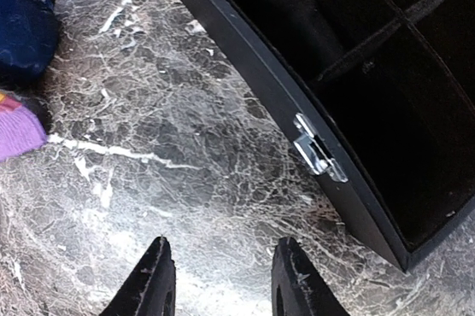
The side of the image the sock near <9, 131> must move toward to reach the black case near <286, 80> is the right.
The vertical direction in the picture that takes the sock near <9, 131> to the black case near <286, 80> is up.
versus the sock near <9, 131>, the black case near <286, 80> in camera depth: closer
